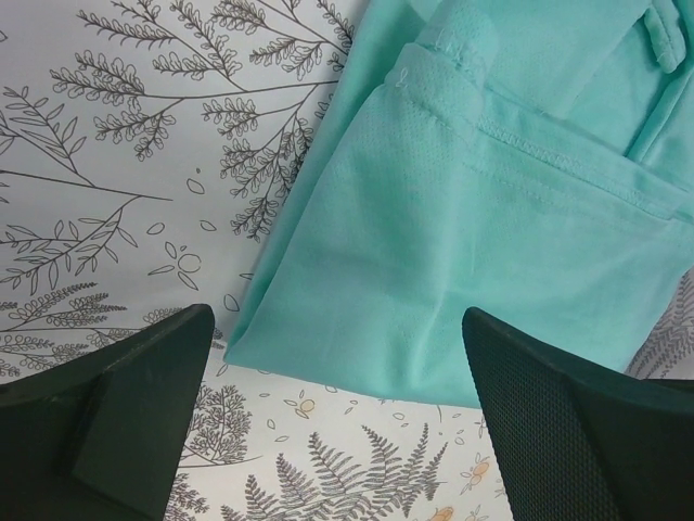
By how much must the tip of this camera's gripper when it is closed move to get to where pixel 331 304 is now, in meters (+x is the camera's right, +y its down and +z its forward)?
(-0.002, -0.002, 0.022)

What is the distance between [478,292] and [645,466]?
0.494ft

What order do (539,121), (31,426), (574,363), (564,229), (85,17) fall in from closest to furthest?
(31,426) < (574,363) < (85,17) < (539,121) < (564,229)

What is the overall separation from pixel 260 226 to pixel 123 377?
0.288 feet

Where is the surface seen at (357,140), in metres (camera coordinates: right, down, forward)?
(0.006, -0.042, 0.144)

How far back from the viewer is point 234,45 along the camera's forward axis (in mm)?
141

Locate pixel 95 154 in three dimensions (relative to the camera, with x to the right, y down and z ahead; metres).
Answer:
(-0.079, -0.036, 0.137)

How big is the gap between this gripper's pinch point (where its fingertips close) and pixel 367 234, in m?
0.034

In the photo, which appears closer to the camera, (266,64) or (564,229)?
(266,64)

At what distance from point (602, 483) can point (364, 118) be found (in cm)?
11.8

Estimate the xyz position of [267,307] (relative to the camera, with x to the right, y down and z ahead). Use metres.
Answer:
(-0.027, 0.016, 0.161)

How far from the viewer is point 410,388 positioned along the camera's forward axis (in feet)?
0.647

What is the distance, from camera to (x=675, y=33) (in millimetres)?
197

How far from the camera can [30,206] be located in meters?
0.135

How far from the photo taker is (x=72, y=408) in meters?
0.073

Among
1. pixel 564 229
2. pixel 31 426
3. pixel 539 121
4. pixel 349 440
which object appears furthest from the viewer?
pixel 349 440

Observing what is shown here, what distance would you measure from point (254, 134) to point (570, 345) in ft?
0.662

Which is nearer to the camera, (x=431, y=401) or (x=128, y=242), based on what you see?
(x=128, y=242)

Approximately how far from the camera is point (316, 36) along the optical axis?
0.149m

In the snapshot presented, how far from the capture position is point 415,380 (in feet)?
0.643

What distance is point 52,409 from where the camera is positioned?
0.224ft

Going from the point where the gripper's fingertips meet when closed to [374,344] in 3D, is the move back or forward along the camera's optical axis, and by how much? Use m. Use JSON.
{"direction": "forward", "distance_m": 0.035}

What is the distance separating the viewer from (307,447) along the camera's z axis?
22.0 centimetres

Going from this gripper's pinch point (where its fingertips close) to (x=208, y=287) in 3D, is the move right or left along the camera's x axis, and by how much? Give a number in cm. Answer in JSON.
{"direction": "left", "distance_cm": 5.0}

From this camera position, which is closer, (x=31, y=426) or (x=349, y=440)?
(x=31, y=426)

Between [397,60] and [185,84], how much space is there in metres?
0.071

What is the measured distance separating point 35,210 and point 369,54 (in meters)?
0.123
